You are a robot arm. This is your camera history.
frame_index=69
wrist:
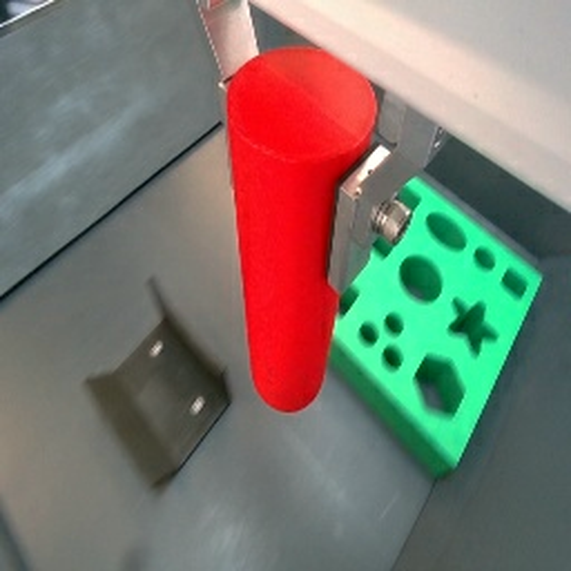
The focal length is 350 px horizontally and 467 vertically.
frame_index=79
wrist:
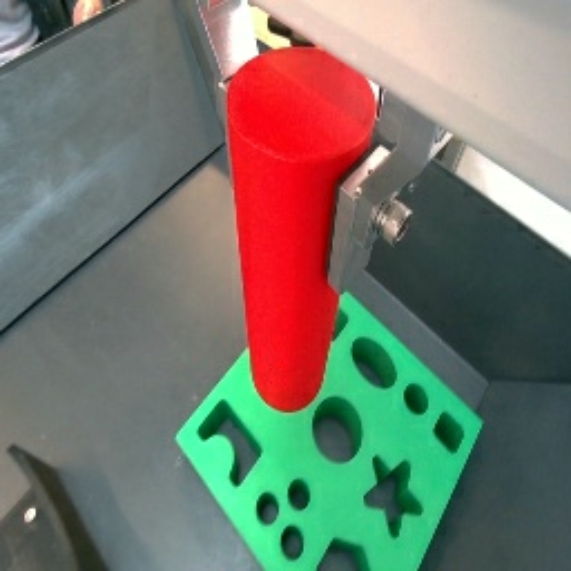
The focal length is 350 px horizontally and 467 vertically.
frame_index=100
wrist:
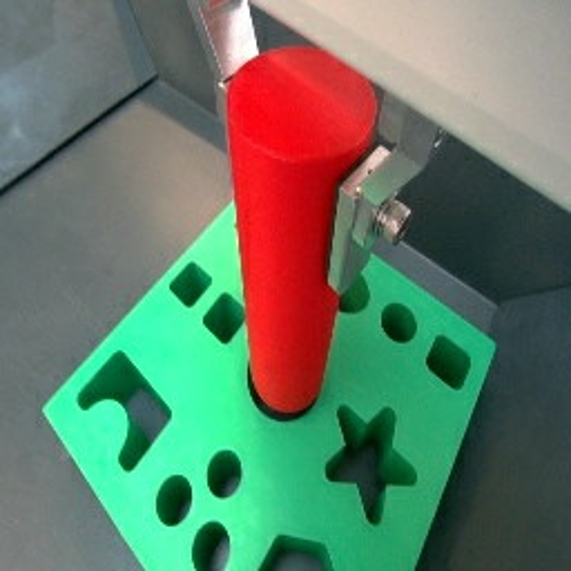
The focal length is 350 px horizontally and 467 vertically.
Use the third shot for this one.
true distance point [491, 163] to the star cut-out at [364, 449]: 7.9in.
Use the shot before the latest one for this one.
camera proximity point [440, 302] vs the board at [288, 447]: The board at [288, 447].
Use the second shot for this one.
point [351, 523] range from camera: 12.8in.
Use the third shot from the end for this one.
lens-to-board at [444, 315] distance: 15.8in.
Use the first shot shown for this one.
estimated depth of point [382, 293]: 16.2in.
